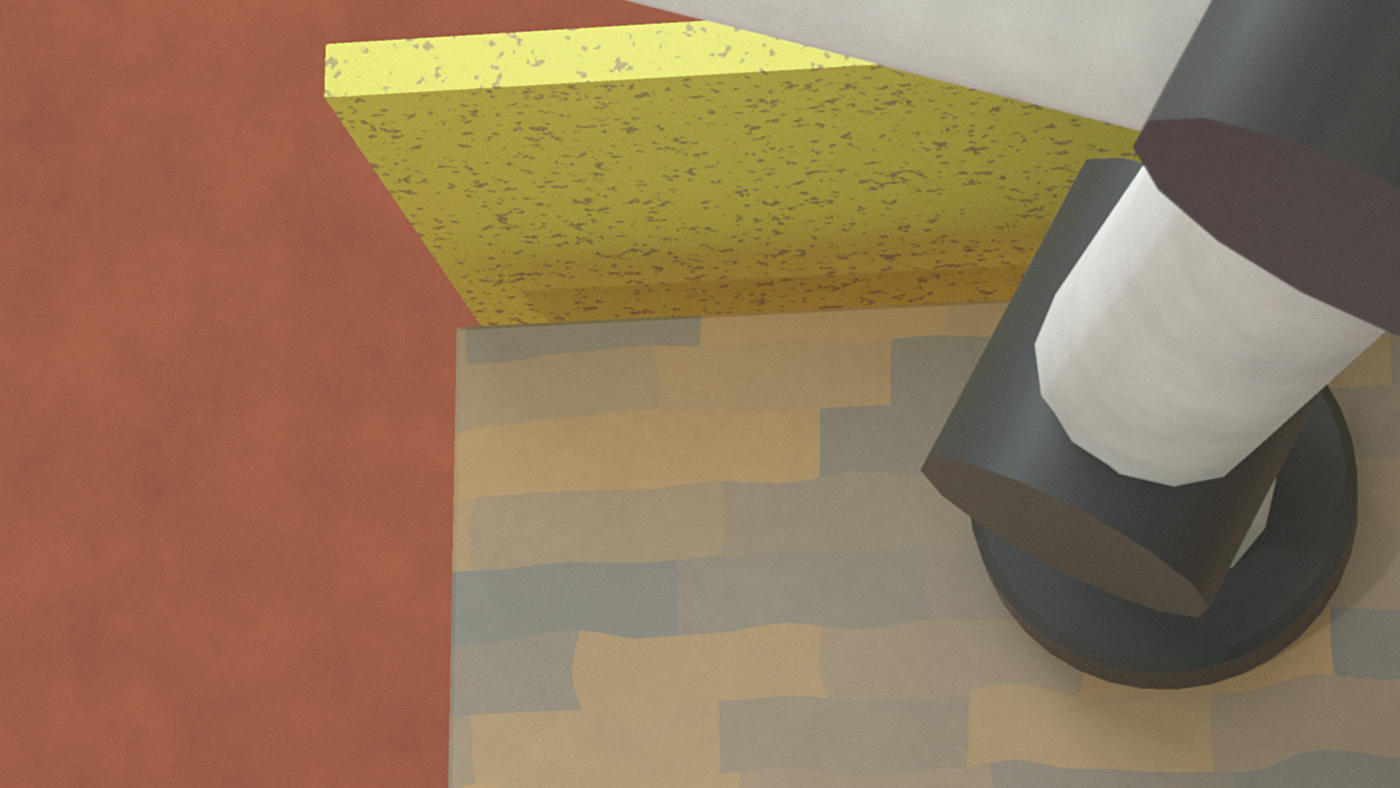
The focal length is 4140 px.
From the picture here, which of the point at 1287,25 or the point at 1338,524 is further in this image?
the point at 1338,524

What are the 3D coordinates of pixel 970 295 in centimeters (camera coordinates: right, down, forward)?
(10.9, -4.0, 166.7)

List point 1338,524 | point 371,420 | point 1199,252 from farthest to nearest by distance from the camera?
point 371,420
point 1338,524
point 1199,252

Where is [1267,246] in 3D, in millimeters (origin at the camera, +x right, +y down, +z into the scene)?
(134, -35, 975)

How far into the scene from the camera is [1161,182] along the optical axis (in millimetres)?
971

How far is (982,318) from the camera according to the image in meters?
1.575

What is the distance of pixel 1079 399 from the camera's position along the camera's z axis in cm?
130.5

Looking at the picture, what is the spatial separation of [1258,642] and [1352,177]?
23.95 inches

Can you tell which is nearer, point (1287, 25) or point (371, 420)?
point (1287, 25)

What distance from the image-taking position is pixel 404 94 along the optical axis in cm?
145.5

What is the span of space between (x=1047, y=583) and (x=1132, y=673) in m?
0.045

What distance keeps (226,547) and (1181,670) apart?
99.2cm

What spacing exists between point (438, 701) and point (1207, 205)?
1.404 metres

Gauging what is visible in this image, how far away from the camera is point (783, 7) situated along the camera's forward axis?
1.029 meters

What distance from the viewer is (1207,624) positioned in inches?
58.68

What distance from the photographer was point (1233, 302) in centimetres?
110.0

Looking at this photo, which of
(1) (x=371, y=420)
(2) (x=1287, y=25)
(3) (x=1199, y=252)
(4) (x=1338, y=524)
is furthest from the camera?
(1) (x=371, y=420)

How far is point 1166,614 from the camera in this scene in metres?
1.494

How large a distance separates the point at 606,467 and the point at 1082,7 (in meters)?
0.640

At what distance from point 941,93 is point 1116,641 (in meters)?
0.209

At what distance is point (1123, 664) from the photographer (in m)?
1.494

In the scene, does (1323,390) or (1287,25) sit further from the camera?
(1323,390)

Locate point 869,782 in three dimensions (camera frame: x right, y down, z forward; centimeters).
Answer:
(6.3, 14.3, 152.9)
